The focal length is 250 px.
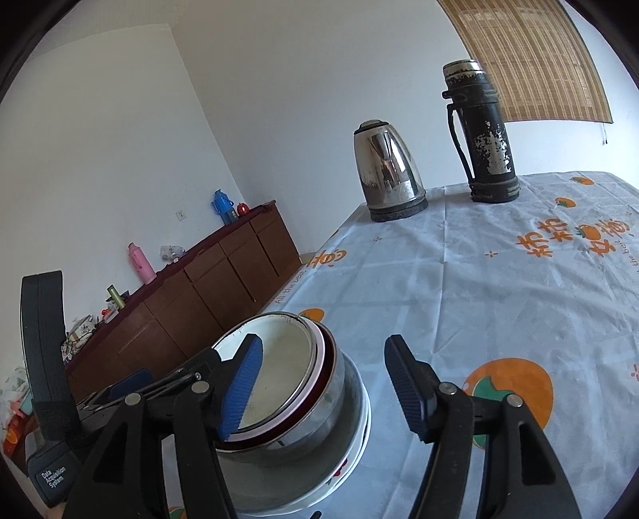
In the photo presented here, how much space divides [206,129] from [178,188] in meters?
0.834

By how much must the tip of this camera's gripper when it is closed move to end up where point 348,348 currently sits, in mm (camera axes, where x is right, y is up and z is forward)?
(29, -48, 143)

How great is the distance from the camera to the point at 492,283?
255mm

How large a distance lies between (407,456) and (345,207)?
83.99 inches

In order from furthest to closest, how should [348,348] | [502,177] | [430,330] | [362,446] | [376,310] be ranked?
1. [502,177]
2. [376,310]
3. [348,348]
4. [430,330]
5. [362,446]

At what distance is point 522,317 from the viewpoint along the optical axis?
19.2 centimetres

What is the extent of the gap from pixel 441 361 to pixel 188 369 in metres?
0.212

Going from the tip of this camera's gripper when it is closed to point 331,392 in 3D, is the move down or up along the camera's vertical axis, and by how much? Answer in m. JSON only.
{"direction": "down", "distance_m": 0.031}

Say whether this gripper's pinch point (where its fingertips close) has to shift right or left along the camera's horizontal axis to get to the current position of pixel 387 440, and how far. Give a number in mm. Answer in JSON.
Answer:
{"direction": "right", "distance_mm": 51}

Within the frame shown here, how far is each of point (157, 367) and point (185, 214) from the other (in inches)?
56.53

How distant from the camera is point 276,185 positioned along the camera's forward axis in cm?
234.2

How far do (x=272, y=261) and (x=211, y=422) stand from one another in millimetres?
2403

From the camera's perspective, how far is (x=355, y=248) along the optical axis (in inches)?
20.05

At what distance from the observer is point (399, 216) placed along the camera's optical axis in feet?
1.822

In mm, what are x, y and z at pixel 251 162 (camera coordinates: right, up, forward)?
(-742, 1177, 2298)

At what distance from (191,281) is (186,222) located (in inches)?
30.04

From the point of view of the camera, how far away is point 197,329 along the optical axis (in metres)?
1.710

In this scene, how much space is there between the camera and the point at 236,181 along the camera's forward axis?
2.545 m

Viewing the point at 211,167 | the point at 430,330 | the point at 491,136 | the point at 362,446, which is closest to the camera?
the point at 362,446

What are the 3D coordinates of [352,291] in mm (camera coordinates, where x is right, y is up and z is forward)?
(46, -25, 375)

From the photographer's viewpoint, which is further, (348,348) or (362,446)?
(348,348)

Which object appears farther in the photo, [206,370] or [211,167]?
[211,167]

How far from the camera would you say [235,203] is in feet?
8.408

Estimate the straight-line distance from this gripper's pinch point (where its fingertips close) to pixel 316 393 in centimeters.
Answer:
2.9

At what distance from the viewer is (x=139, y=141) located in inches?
62.37

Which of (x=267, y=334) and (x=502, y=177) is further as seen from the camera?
(x=502, y=177)

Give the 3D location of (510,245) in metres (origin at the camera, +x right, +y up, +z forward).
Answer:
(0.291, 0.046, 0.296)
